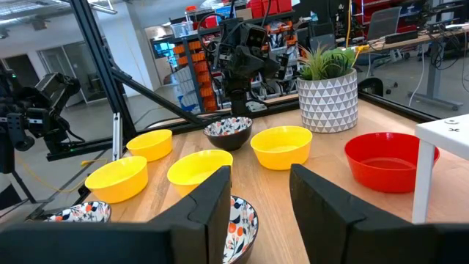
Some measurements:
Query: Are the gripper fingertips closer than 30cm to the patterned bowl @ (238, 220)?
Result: yes
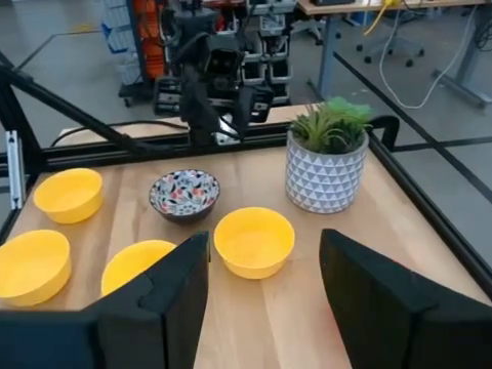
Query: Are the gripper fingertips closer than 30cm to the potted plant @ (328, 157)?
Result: no
